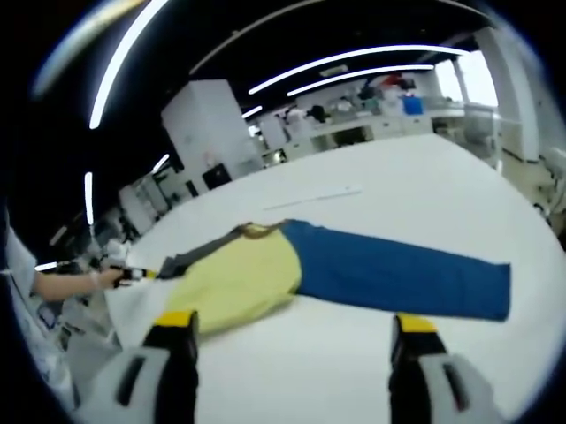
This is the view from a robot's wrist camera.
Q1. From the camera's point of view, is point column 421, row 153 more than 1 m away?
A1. no

